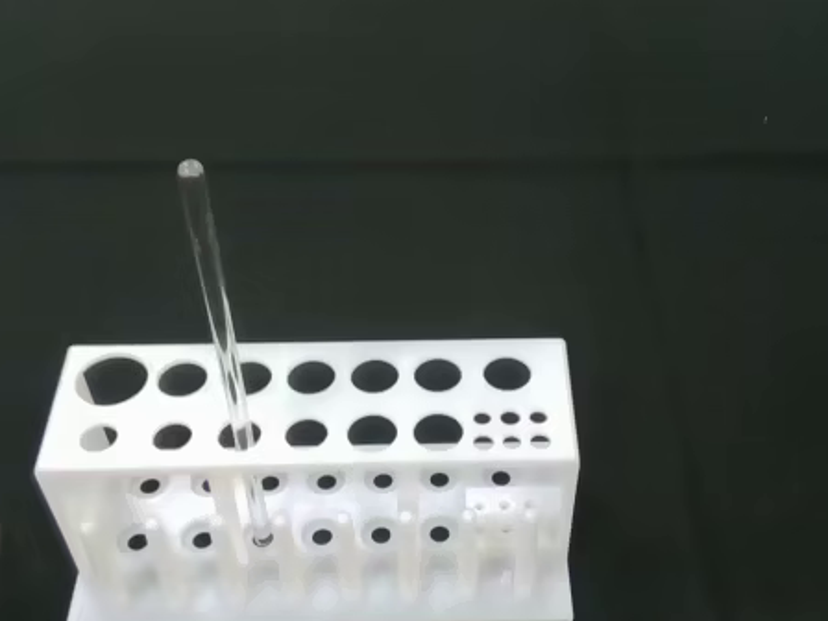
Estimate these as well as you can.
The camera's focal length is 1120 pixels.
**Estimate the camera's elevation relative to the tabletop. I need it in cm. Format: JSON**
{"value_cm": 47.3}

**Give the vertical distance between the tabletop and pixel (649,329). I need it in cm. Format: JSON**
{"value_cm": 0.0}

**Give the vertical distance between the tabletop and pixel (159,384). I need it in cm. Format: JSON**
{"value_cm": 8.4}

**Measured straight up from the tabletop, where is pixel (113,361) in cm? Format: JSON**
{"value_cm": 7.6}

